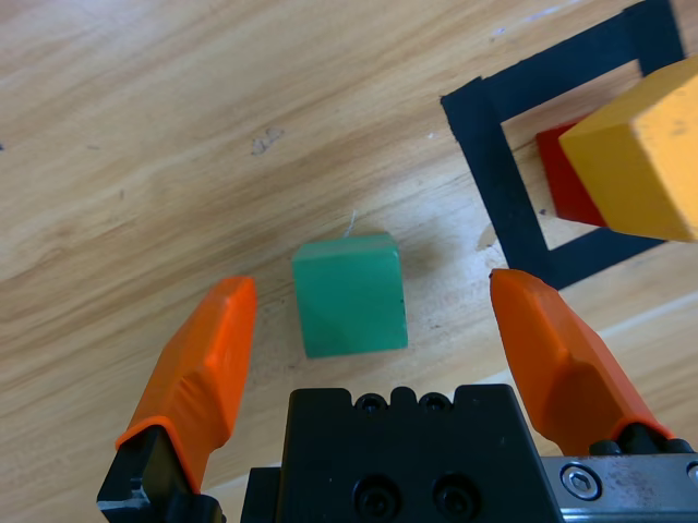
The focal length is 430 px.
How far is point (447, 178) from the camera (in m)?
0.19
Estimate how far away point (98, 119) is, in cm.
19.0
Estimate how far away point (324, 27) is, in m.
0.18
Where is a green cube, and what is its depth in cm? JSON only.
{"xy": [349, 294], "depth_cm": 16.1}
